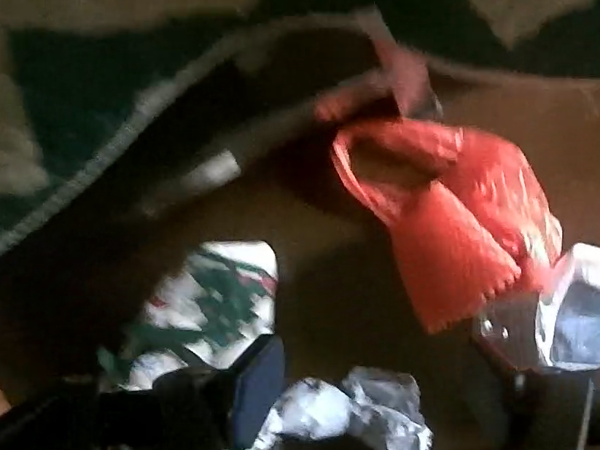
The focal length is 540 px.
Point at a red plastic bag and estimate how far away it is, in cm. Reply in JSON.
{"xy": [477, 235], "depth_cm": 37.3}
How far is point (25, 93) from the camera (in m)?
0.187
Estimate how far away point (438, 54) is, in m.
0.276
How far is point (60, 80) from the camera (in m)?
0.194
